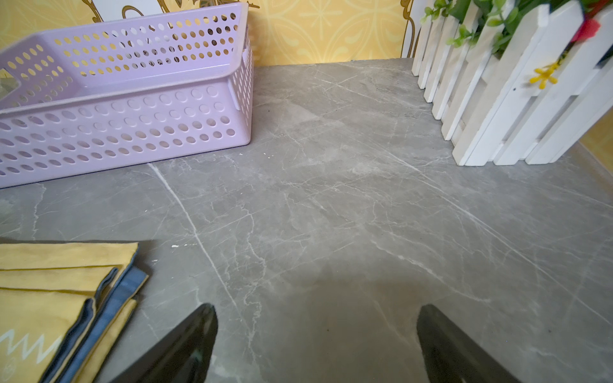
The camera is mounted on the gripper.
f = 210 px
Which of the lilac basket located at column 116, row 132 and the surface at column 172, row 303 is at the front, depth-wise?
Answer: The surface at column 172, row 303 is in front.
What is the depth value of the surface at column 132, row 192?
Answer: 23.4 cm.
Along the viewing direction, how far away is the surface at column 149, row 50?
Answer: The surface at column 149, row 50 sits about 37.3 cm away.
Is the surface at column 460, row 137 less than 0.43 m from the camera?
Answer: Yes.
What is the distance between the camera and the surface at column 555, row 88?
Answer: The camera is 15.5 cm from the surface at column 555, row 88.
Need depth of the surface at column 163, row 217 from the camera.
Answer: Somewhere near 21.2 cm.
